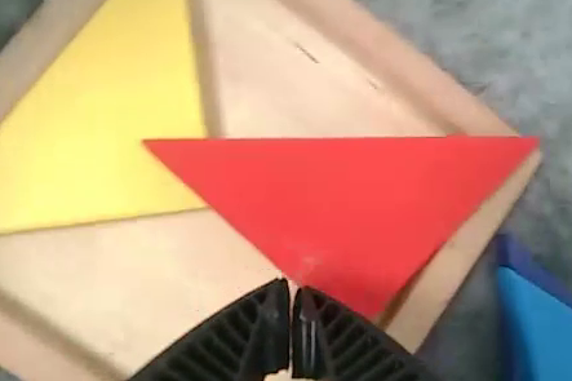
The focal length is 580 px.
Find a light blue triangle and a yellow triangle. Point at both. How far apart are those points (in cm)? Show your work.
Light blue triangle: pixel (568, 355), depth ≈ 14.7 cm
Yellow triangle: pixel (66, 162), depth ≈ 13.7 cm
Difference in the image plane ≈ 13.1 cm
Depth difference = 14.7 - 13.7 = 1.0 cm
Distance = sqrt(difference in the image plane^2 + depth difference^2) = sqrt(13.1^2 + 1.0^2) = 13.1 cm
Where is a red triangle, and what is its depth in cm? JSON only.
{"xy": [346, 215], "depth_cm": 14.7}
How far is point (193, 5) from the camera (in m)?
0.149
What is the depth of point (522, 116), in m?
0.166
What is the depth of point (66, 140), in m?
0.138
